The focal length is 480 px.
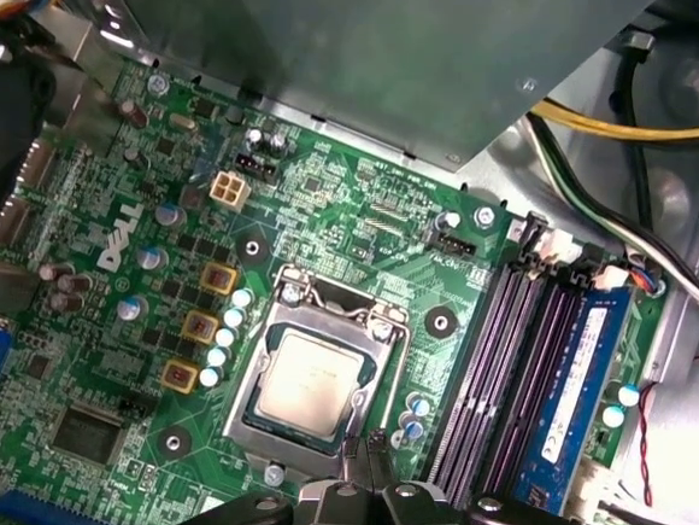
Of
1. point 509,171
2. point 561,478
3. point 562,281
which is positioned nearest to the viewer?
point 561,478

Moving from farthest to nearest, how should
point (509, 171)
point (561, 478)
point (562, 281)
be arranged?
point (509, 171) → point (562, 281) → point (561, 478)

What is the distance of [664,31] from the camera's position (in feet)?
0.687

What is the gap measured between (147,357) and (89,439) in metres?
0.034

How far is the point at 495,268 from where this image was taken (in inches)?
7.22

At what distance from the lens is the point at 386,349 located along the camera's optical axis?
174 millimetres

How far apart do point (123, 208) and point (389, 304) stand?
10.5 centimetres

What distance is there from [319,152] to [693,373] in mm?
180

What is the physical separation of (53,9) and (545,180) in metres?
0.185

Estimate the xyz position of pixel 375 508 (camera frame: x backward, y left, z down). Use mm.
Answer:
(-109, -6, 57)

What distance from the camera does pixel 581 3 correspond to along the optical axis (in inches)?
3.52

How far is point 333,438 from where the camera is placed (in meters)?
0.169

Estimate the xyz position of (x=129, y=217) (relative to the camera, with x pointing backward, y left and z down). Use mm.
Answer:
(-174, 81, -16)

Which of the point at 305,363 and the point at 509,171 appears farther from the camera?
the point at 509,171

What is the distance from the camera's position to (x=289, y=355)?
169 mm

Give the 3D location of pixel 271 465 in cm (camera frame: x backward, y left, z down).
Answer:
(-16.8, 2.8, 7.2)

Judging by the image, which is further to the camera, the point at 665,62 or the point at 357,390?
the point at 665,62

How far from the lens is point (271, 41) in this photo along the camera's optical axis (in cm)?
14.7

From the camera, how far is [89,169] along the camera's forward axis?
0.174 meters

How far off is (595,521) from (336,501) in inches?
4.13

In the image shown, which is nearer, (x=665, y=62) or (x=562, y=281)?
(x=562, y=281)

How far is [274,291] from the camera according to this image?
17.3 cm

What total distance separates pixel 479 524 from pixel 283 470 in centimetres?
8.9
